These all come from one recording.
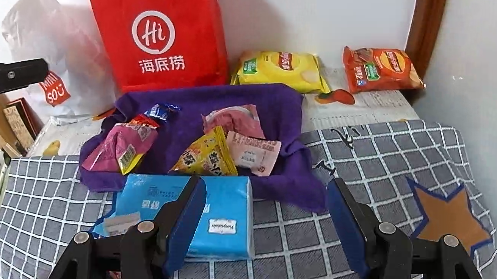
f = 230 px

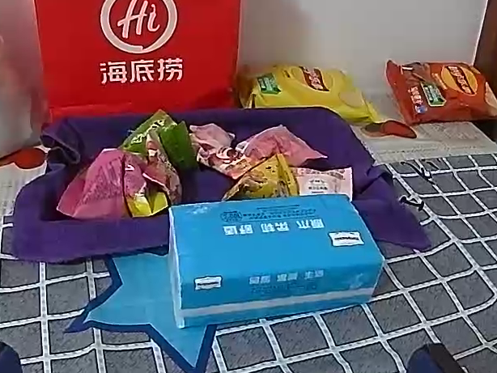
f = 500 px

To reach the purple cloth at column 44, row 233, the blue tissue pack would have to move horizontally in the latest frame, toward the left.
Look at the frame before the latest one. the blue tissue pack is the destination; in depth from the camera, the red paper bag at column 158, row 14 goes closer
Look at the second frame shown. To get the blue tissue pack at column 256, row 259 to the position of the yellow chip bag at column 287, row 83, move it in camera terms 2.6 in right, 7.9 in up and 11.1 in forward.
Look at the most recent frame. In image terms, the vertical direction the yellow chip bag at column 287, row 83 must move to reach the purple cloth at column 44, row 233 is down.
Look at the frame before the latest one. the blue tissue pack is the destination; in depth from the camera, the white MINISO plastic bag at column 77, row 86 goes closer
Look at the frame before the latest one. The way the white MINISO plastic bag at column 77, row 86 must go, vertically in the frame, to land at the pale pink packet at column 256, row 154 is down.
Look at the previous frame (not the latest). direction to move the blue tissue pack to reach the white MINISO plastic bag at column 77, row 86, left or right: left
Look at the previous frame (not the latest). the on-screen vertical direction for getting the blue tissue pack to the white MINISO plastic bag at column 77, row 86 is up
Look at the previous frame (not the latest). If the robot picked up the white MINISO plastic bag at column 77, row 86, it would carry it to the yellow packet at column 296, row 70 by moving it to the right in the frame.
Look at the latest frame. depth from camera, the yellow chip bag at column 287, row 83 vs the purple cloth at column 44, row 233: farther
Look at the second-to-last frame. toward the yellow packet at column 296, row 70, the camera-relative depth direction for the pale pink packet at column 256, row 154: farther
